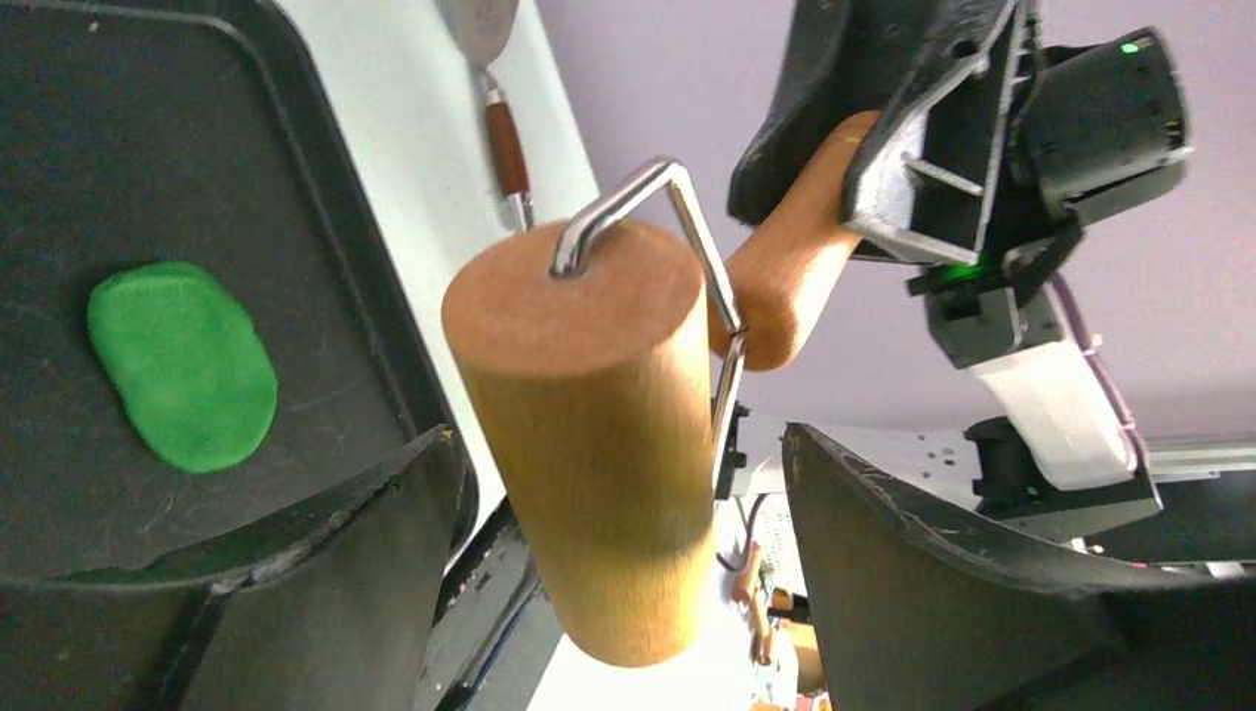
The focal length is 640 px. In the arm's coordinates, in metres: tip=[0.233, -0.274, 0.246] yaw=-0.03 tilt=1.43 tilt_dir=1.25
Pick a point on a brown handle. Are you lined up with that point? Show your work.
Brown handle: at (787, 262)
Spot straight below the gripper: (83, 500)
Offset right in the picture: about 0.013 m
Offset up in the picture: about 0.041 m
Picture right, in the arm's axes = (cos(yaw), sin(yaw)) = (cos(-0.03), sin(-0.03)) = (1.000, -0.030)
Picture up, in the arm's axes = (-sin(yaw), cos(yaw)) = (0.030, 1.000)
Move = offset right * picture right + offset up * picture up = 0.013 * (1.000, -0.030) + 0.041 * (0.030, 1.000) = (0.014, 0.041) m
Goal = tip + move = (0.233, -0.274) + (0.014, 0.041) = (0.247, -0.233) m
Length of the move = sqrt(0.014^2 + 0.041^2) = 0.043 m
Lined up (within 0.02 m)? 0.043 >= 0.02, so no
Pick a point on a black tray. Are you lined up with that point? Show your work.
Black tray: at (176, 156)
Spot straight below the gripper: (83, 500)
Offset right in the picture: about -0.006 m (measured parallel to the ground, though from here the point appears right of the landing spot)
Offset up in the picture: about 0.162 m
Picture right, in the arm's axes = (cos(yaw), sin(yaw)) = (cos(-0.03), sin(-0.03)) = (1.000, -0.030)
Picture up, in the arm's axes = (-sin(yaw), cos(yaw)) = (0.030, 1.000)
Move = offset right * picture right + offset up * picture up = -0.006 * (1.000, -0.030) + 0.162 * (0.030, 1.000) = (-0.001, 0.162) m
Goal = tip + move = (0.233, -0.274) + (-0.001, 0.162) = (0.232, -0.112) m
Length of the move = sqrt((-0.001)^2 + 0.162^2) = 0.162 m
Lined up (within 0.02 m)? 0.162 >= 0.02, so no
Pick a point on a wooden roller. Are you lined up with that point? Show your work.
Wooden roller: at (582, 359)
Spot straight below the gripper: (83, 500)
Offset right in the picture: about -0.063 m (measured parallel to the ground, though from here the point appears right of the landing spot)
Offset up in the picture: about -0.008 m (measured parallel to the ground, though from here the point appears above the landing spot)
Picture right, in the arm's axes = (cos(yaw), sin(yaw)) = (cos(-0.03), sin(-0.03)) = (1.000, -0.030)
Picture up, in the arm's axes = (-sin(yaw), cos(yaw)) = (0.030, 1.000)
Move = offset right * picture right + offset up * picture up = -0.063 * (1.000, -0.030) + (-0.008) * (0.030, 1.000) = (-0.063, -0.006) m
Goal = tip + move = (0.233, -0.274) + (-0.063, -0.006) = (0.170, -0.280) m
Length of the move = sqrt((-0.063)^2 + (-0.006)^2) = 0.063 m
Lined up (within 0.02 m)? 0.063 >= 0.02, so no
